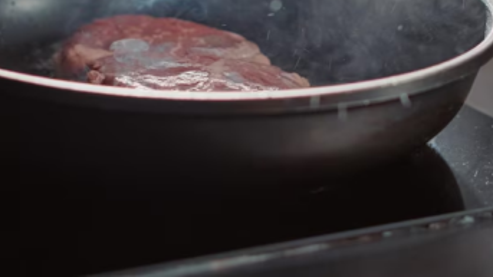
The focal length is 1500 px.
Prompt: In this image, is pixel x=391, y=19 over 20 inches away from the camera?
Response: Yes.

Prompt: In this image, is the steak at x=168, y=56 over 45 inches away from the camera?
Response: No.

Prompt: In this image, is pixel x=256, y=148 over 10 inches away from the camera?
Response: Yes.

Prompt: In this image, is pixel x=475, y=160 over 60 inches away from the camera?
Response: No.

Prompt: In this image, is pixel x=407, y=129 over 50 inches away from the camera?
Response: No.

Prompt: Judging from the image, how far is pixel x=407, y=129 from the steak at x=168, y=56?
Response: 13.3 centimeters.

